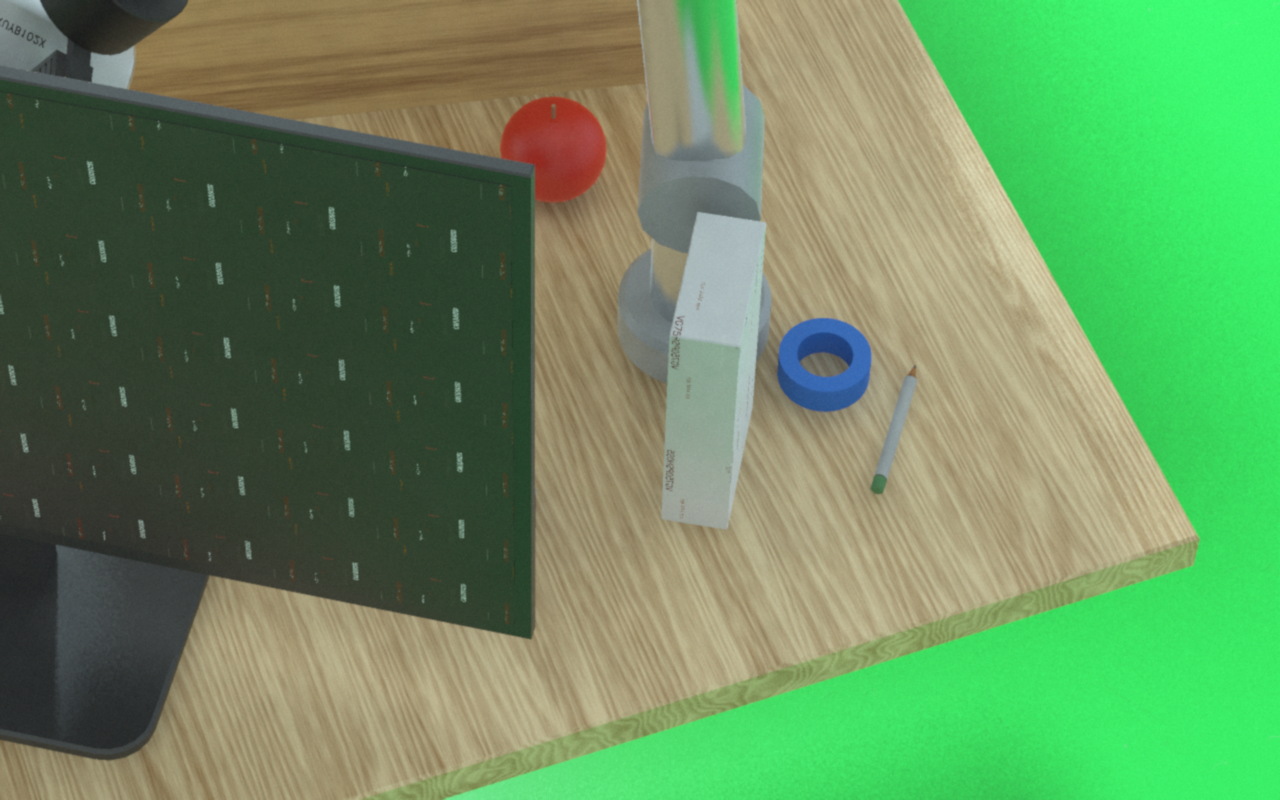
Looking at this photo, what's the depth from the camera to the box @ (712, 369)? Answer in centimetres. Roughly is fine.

205 cm

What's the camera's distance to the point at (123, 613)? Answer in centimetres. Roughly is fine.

211 cm

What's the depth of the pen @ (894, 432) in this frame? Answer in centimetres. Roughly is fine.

219 cm

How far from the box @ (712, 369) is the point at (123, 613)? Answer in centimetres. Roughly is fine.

35 cm

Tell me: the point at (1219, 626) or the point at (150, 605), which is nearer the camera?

The point at (150, 605)

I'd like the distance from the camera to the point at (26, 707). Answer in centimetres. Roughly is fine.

207 cm

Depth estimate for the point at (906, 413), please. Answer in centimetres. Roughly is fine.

221 cm

